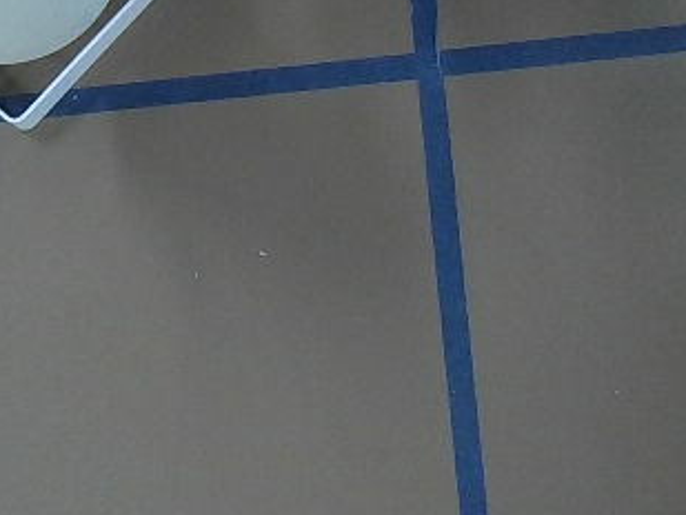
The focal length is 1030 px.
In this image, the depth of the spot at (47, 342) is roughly 37.6 centimeters.
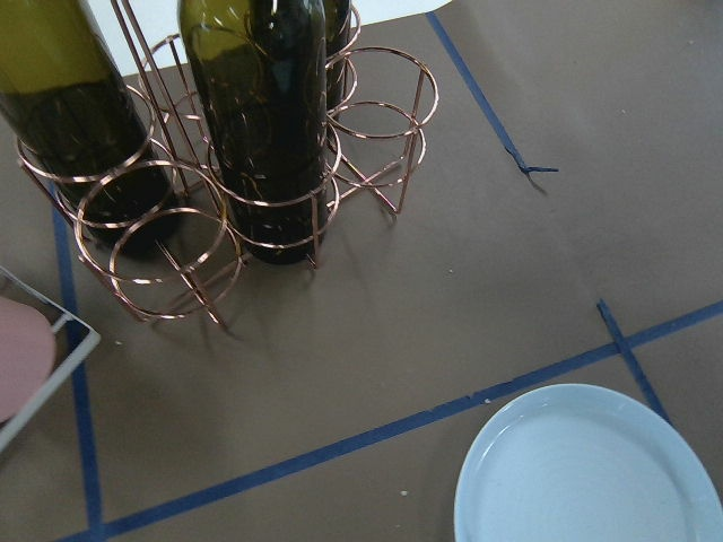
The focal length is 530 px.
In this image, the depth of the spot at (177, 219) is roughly 44.1 centimeters.
